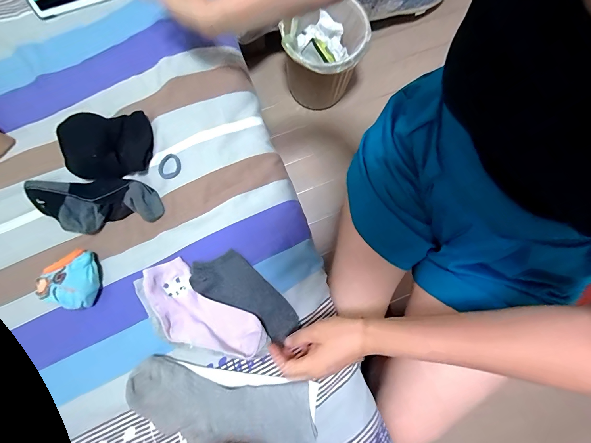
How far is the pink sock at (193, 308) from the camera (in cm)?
42.9
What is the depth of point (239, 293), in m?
0.433
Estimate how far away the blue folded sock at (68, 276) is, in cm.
44.6
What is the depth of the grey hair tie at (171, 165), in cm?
48.3
